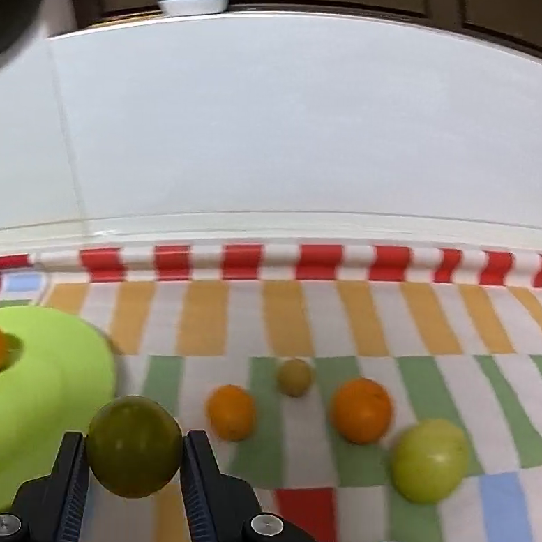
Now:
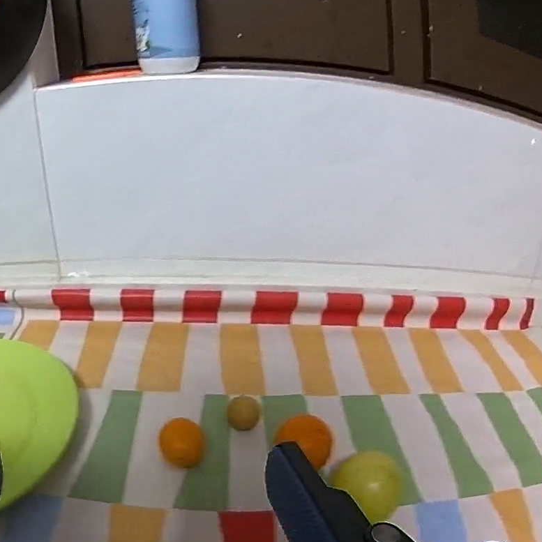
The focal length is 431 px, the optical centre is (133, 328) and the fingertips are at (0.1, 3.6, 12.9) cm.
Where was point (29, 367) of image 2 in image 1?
[58, 335]
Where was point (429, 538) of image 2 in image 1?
[492, 514]
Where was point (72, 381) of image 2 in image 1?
[107, 348]
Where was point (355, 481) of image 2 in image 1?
[420, 452]
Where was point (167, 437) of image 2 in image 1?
[214, 406]
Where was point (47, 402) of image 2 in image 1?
[79, 372]
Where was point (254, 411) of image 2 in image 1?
[306, 375]
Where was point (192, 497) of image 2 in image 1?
[246, 474]
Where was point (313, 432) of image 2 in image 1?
[371, 398]
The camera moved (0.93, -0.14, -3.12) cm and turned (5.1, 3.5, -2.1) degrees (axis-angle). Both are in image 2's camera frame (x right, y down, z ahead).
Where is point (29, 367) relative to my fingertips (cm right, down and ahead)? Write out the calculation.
Same point in image 1: (58, 335)
Lens distortion: small
With the camera's turn undone = (58, 335) rotated by (-5.1, -3.5, 2.1) degrees = (29, 371)
Disparity in y = 371 − 367 = 4 px, too small to triangulate
Depth by eye ≈ 37.9 cm
Right of the camera ≈ -9.4 cm
Down from the camera ≈ 3.6 cm
From the fingertips = (right, down, depth) − fingertips = (-9.4, 3.6, 37.9) − (0.1, 3.6, 12.9) = (-9.5, 0.0, 25.0) cm
Between the fingers? no
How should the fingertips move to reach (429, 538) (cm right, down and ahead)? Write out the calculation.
Same point in image 1: (492, 514)
Lens distortion: too large to triangulate
Depth by eye ≈ 20.7 cm
Right of the camera ≈ 19.3 cm
Down from the camera ≈ 13.7 cm
From the fingertips = (right, down, depth) − fingertips = (19.3, 13.7, 20.7) − (0.1, 3.6, 12.9) = (19.2, 10.1, 7.8) cm
Between the fingers? no
